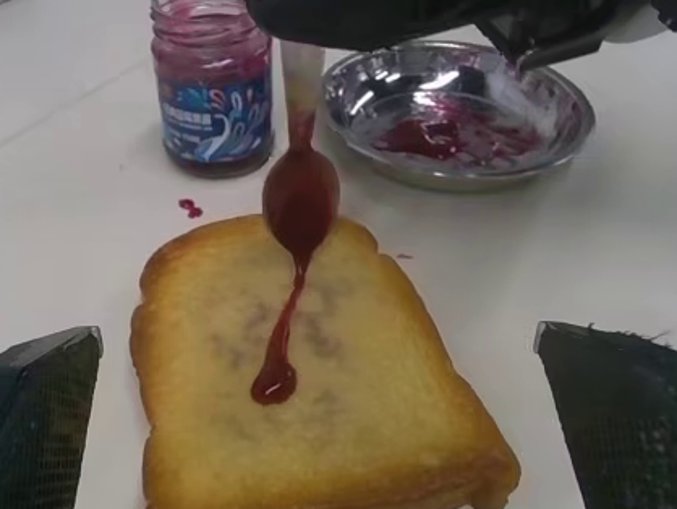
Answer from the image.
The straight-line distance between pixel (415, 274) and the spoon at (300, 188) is 8 cm.
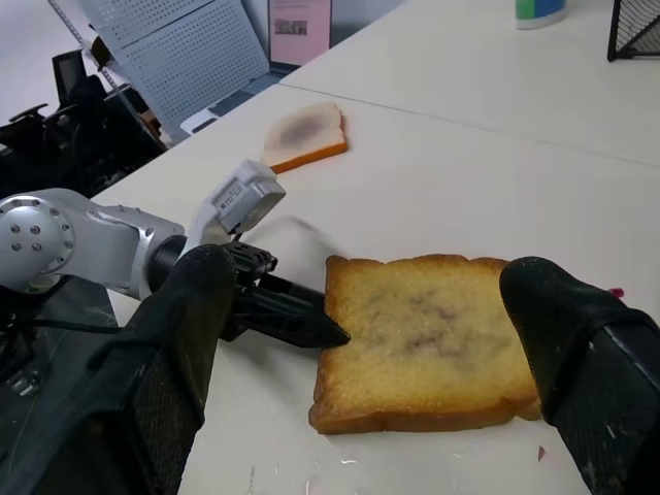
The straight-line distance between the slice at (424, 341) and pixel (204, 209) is 16 cm.
